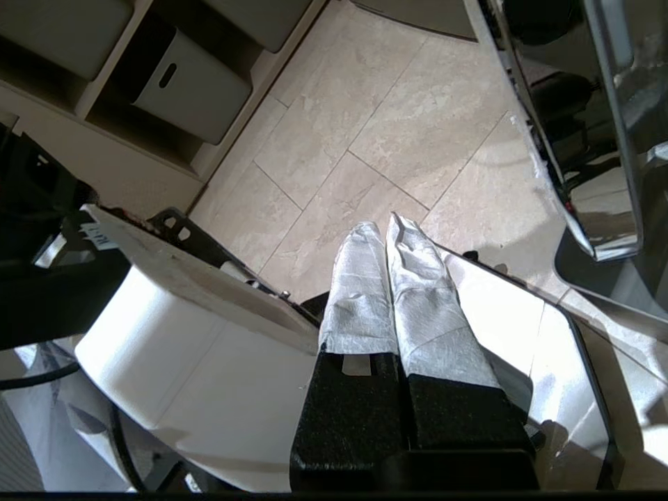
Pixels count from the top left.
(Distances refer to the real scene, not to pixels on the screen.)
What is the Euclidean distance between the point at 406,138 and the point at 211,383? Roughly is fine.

37 in.

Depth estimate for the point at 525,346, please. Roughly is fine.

21 in.

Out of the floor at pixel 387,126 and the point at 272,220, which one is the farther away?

The point at 272,220.

